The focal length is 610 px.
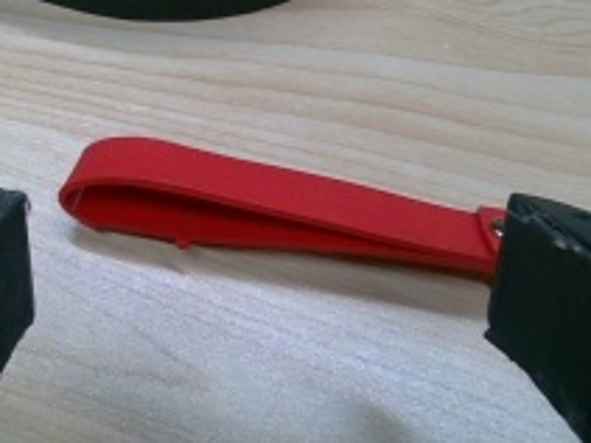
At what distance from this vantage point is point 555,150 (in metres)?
0.173

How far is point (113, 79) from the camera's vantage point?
164 mm

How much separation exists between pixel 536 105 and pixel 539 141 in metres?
0.014

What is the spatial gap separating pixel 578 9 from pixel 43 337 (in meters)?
0.195

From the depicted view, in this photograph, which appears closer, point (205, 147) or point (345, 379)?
point (345, 379)

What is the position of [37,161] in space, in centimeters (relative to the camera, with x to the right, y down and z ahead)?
(-6.4, -1.5, 14.5)

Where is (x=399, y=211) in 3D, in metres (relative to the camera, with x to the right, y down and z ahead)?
(0.022, -0.002, 0.136)

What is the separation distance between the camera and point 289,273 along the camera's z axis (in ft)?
0.454

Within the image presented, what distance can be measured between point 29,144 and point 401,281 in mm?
97

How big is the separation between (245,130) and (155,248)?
0.141 ft

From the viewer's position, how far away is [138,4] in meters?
0.175

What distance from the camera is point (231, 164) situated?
0.133m

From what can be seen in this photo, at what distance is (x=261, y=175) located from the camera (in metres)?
0.133

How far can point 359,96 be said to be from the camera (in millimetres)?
174

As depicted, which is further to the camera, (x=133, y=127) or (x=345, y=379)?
(x=133, y=127)

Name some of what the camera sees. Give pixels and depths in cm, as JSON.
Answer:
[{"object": "red flat silicone strap keychain", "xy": [278, 208], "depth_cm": 12.6}]

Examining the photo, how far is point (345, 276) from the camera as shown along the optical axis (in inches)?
5.53
